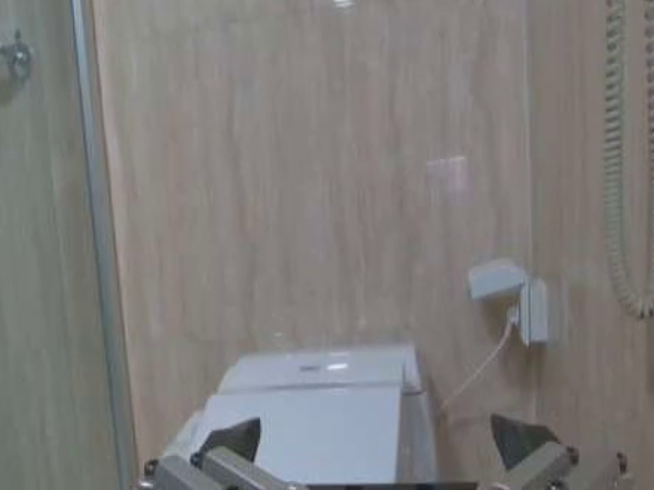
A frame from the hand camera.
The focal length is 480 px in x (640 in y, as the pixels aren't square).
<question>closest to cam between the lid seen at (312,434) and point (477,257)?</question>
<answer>The lid seen at (312,434).</answer>
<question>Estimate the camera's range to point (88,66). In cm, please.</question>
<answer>128.1 cm.</answer>
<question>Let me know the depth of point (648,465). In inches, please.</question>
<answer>19.5 in.</answer>
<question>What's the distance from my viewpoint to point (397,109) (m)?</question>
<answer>1.166 m.</answer>
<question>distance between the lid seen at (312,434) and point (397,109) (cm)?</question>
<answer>63.0 cm.</answer>
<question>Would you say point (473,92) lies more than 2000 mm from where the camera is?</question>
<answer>No.</answer>
